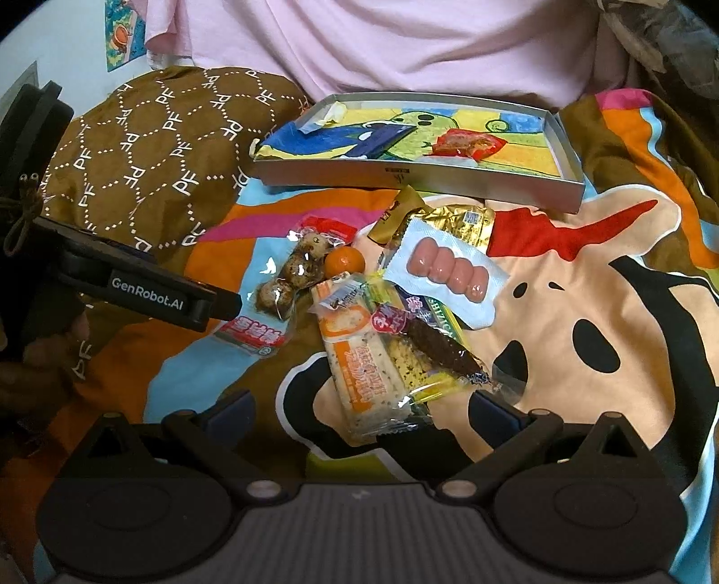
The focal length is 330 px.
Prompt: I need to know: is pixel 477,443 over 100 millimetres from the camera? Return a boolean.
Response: true

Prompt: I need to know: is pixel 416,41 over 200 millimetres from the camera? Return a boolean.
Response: true

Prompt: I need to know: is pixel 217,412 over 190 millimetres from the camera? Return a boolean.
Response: false

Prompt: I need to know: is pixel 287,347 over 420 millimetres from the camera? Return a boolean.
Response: false

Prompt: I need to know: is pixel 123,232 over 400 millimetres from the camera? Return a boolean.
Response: false

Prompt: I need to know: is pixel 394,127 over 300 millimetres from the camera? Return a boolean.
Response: true

